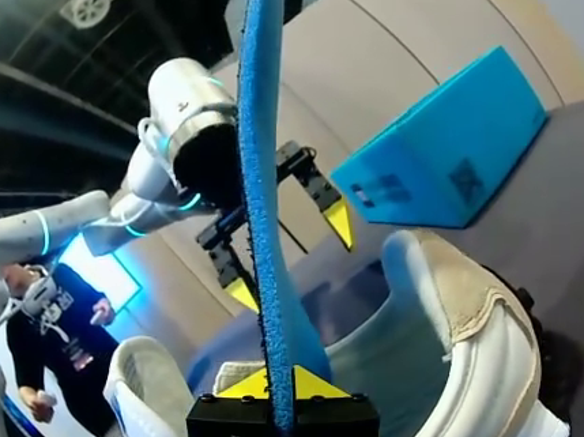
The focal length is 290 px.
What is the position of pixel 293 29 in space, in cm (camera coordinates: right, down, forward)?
(1.8, -133.6, 169.3)

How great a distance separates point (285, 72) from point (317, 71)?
0.22 m

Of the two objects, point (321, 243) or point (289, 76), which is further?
point (289, 76)

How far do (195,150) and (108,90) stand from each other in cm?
513.7

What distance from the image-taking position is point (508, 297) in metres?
0.08

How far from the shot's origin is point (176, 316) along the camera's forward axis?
6.188 feet

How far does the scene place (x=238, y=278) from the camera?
234 millimetres

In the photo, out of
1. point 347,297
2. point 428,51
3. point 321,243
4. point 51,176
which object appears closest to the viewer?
point 347,297

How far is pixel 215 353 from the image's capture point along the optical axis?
0.64 metres

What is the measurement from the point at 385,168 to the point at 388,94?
160.8 centimetres

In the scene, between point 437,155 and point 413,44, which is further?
point 413,44

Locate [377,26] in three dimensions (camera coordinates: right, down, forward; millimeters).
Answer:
(577, -1337, 1581)

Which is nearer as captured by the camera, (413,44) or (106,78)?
(413,44)

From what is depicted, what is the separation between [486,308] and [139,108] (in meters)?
5.92

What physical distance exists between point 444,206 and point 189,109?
1.015 ft

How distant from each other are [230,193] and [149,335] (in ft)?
6.67

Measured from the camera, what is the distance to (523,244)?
19.1 centimetres

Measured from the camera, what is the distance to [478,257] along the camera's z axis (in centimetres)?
23.3

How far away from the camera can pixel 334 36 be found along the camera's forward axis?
5.452 feet

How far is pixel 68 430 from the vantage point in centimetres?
123.5

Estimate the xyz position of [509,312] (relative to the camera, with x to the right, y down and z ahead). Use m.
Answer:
(0.077, 0.029, 0.075)

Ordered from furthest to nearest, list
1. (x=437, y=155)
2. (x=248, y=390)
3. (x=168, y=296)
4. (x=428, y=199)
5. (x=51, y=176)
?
1. (x=51, y=176)
2. (x=168, y=296)
3. (x=428, y=199)
4. (x=437, y=155)
5. (x=248, y=390)

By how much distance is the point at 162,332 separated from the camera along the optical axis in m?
1.84
